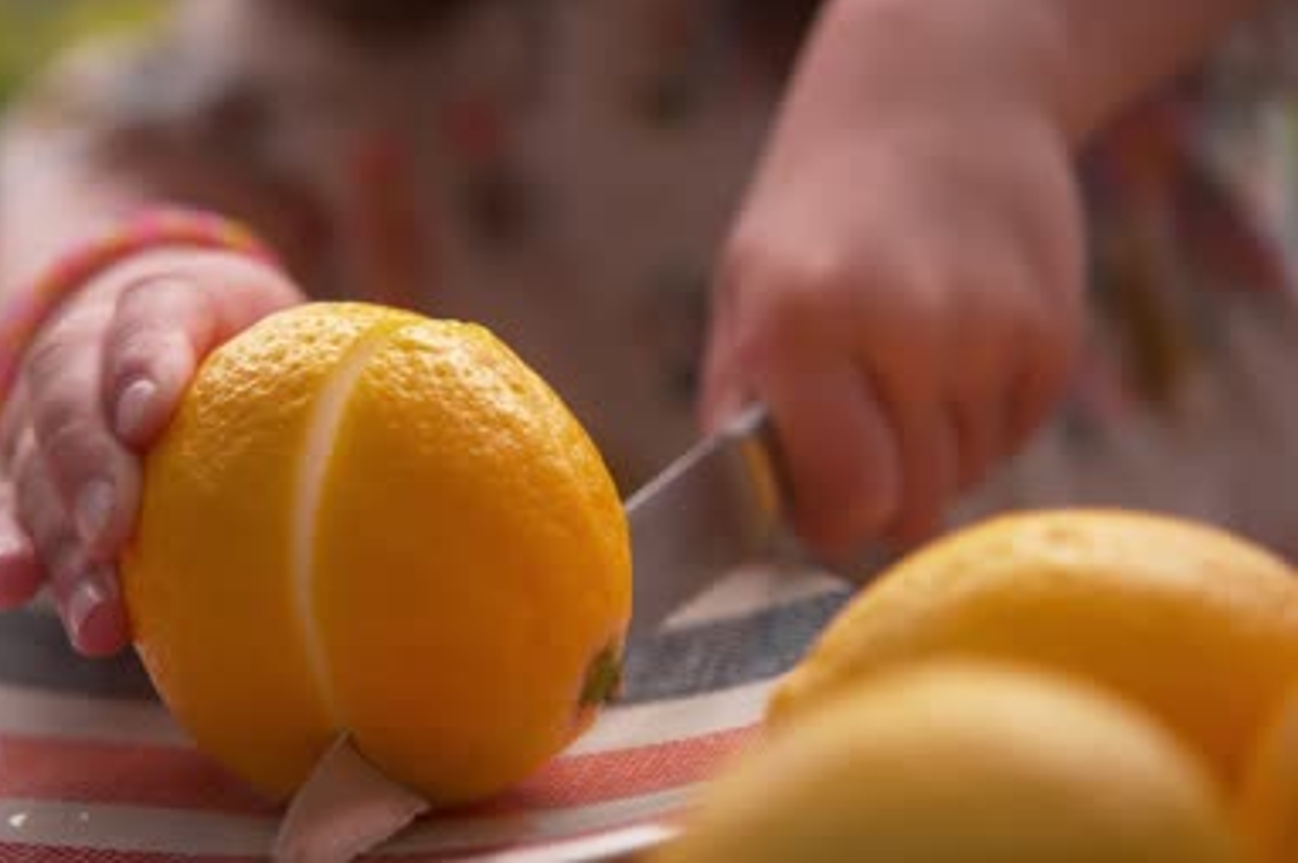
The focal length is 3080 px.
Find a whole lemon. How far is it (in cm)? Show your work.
Position in the image: (375, 555)
Opposite edges: (164, 433), (606, 691)
Span in pixels = sqrt((606 - 164)^2 + (691 - 433)^2) = 512 px
True span: about 6.6 cm
Depth = focal length * true span / span in pixels = 3080 * 6.6 / 512 = 39.7 cm
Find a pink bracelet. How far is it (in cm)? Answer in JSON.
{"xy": [76, 276], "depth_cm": 53.3}
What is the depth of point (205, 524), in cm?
40.1
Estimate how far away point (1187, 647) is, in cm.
33.3
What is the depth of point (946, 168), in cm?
52.6
